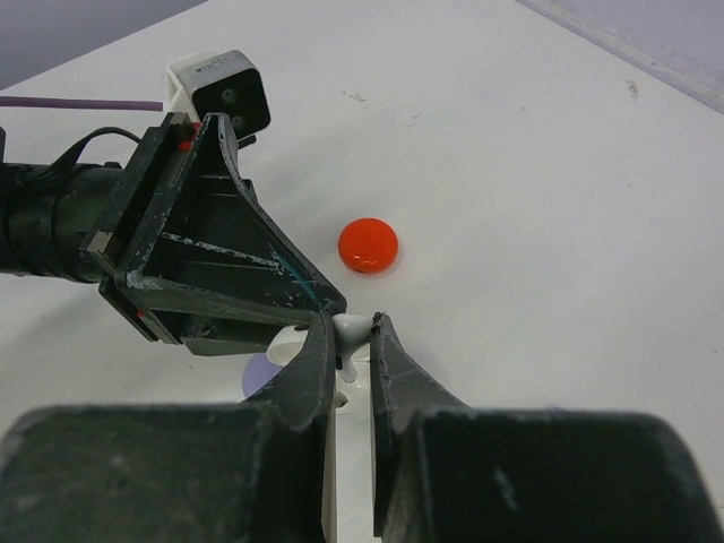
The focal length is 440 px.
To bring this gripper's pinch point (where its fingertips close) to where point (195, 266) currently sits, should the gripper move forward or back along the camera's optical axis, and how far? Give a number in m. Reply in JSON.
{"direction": "forward", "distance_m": 0.029}

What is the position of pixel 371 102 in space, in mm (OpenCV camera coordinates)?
(10, -179, 461)

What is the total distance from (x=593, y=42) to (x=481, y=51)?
0.13 m

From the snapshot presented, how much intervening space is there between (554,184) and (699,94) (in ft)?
0.68

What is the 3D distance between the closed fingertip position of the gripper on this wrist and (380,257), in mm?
202

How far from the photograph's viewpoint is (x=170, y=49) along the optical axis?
1.667 feet

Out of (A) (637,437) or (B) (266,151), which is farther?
(B) (266,151)

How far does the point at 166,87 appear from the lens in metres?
0.23

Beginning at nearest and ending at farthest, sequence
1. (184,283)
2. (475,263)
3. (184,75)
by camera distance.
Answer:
(184,283)
(184,75)
(475,263)

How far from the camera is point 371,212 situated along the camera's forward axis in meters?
0.39

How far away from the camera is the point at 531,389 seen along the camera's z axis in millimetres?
314

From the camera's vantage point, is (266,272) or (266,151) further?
(266,151)

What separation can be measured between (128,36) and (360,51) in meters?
0.31

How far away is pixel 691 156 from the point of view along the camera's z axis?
0.42 metres

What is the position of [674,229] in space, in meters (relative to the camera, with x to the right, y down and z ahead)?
(0.271, -0.038, 0.379)

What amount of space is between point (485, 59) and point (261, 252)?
427 mm

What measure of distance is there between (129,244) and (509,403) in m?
0.26

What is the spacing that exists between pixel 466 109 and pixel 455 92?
0.093 ft

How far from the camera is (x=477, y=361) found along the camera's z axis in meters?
0.32

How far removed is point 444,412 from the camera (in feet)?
0.11

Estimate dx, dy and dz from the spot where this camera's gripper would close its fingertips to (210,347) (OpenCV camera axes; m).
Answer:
(-0.068, 0.018, 0.054)

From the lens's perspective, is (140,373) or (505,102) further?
(505,102)

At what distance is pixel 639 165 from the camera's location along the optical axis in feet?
1.36

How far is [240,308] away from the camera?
0.546ft

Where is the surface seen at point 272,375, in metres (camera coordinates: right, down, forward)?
(-0.061, 0.070, 0.301)

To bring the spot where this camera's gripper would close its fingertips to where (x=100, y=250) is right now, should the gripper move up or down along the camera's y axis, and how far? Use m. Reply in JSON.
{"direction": "up", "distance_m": 0.025}

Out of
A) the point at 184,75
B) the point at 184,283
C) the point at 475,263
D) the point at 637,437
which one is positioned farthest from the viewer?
the point at 475,263
